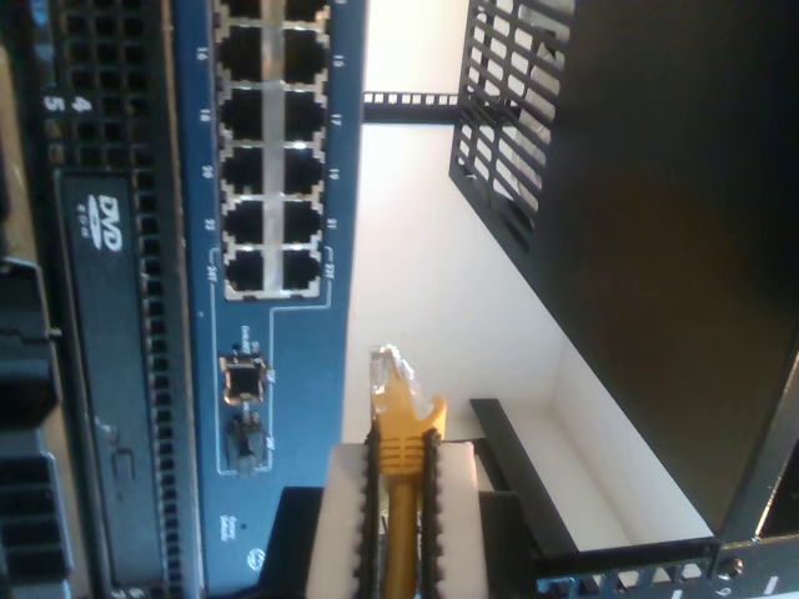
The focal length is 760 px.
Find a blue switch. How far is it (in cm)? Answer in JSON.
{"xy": [300, 374], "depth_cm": 22.9}
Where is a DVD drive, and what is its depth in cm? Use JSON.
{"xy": [107, 214], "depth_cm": 17.9}
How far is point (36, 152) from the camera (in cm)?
16.9
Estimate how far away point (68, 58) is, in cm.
16.0
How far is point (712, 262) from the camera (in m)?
0.305
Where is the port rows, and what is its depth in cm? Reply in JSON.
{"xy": [269, 187], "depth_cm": 19.8}
